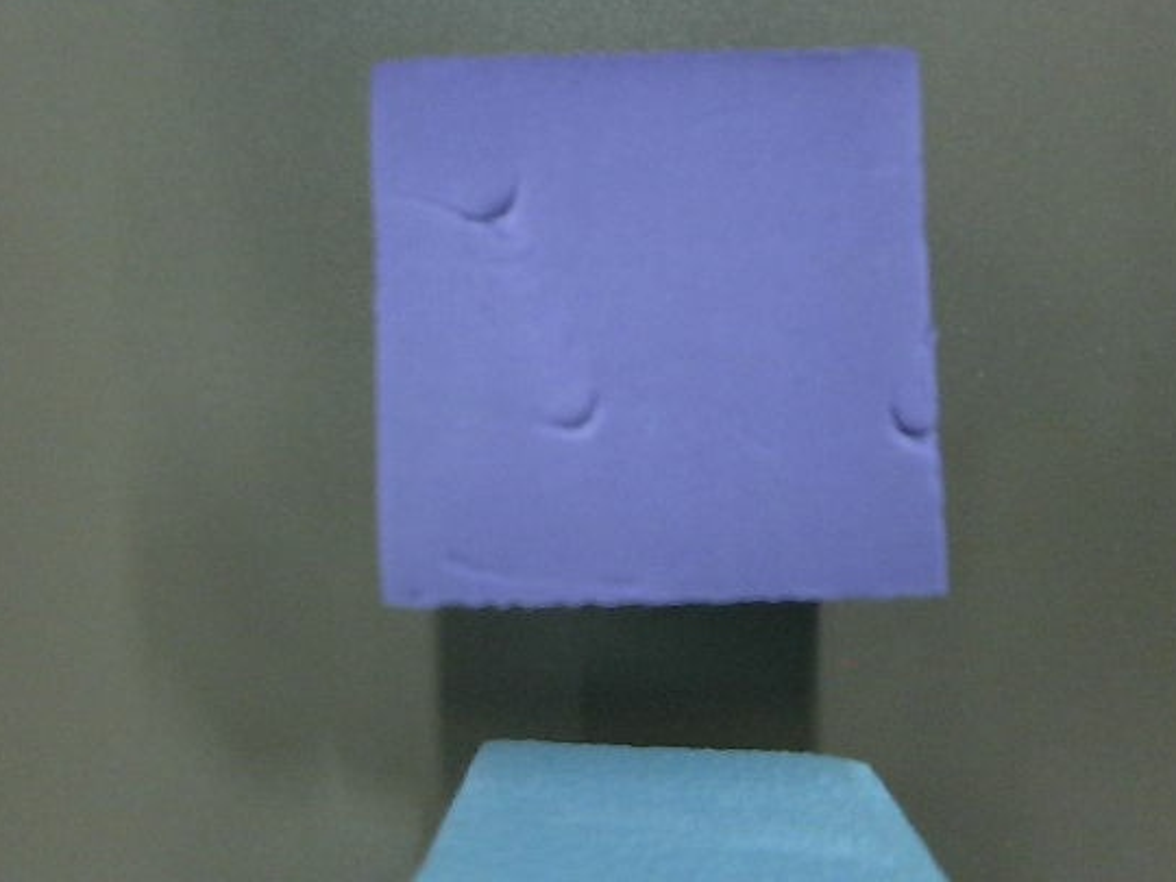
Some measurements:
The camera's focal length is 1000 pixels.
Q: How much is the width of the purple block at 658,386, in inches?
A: about 2.4 in
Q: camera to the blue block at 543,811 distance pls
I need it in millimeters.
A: about 123 mm
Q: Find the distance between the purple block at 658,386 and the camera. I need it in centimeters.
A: about 10.9 cm
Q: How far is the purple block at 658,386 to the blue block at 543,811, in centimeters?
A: about 5.6 cm
